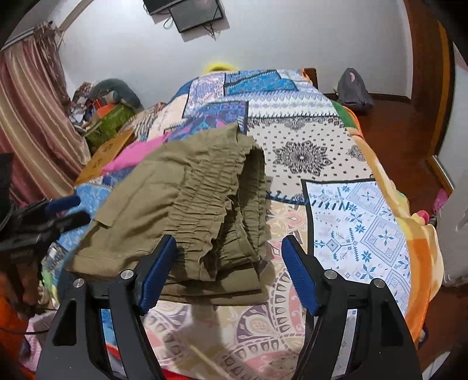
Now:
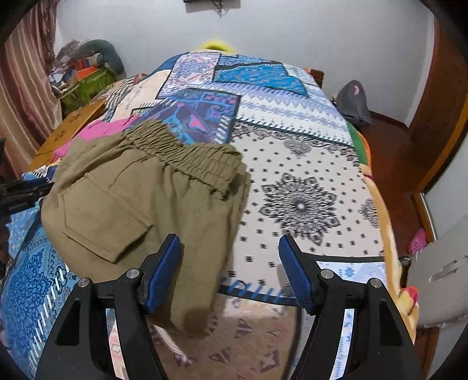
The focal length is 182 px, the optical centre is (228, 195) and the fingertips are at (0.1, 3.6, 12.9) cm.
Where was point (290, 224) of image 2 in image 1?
[295, 166]
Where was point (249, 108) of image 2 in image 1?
[255, 108]
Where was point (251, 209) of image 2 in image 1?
[267, 162]
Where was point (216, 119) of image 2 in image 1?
[234, 119]
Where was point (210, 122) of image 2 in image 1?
[230, 122]
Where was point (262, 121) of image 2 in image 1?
[266, 114]
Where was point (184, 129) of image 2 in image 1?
[213, 130]
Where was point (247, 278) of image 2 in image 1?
[269, 190]
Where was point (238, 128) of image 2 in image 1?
[250, 122]
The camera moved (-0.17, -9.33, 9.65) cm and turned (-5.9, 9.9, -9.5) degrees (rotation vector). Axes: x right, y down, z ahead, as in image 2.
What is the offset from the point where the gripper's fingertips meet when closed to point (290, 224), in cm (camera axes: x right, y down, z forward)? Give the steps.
In image 1: (295, 166)
Lens distortion: small
With the camera's turn undone = (295, 166) rotated by (5.9, -9.9, 9.5) degrees = (267, 157)
Shift in y = 157 - 224 = -67 px
Pixels from centre = 157 - 195 = -38 px
Depth = (focal length × move down - pixels from centre × move ahead) / shift = (182 × (-9.33) - (-38) × 9.65) / (-67) = (-1698.06 - (-366.7)) / (-67) = -1331.36 / (-67) = 19.9 cm
Right of the camera ≈ 7.1 cm
Down from the camera ≈ 3.4 cm
Offset = (right, down, depth) - fingertips = (7.1, 3.4, 19.9) - (0.1, 3.6, 12.9) = (7.0, -0.2, 7.0) cm
Between the fingers? no
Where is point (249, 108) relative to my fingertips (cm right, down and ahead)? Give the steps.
In image 1: (255, 108)
Lens distortion: too large to triangulate
Depth by eye ≈ 30.2 cm
Right of the camera ≈ 3.8 cm
Down from the camera ≈ -15.7 cm
Offset = (right, down, depth) - fingertips = (3.8, -15.7, 30.2) - (0.1, 3.6, 12.9) = (3.7, -19.3, 17.3) cm
Between the fingers? no
